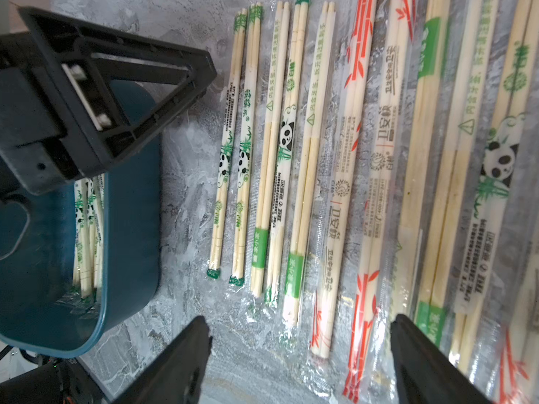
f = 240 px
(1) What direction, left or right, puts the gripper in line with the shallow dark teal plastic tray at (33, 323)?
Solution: Should be left.
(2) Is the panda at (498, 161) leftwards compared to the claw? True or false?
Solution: false
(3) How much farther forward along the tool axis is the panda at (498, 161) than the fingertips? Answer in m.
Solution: The panda at (498, 161): 0.042 meters.
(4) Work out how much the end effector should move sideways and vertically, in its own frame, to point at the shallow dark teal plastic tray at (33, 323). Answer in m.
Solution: It's 0.264 meters to the left and 0.127 meters down.
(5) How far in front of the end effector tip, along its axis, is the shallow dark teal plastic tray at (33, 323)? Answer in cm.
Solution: Approximately 9.4 centimeters.
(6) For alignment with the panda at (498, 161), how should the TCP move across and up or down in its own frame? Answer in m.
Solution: The sideways and vertical offset from the gripper's axis to the panda at (498, 161) is 0.088 meters to the right and 0.050 meters up.
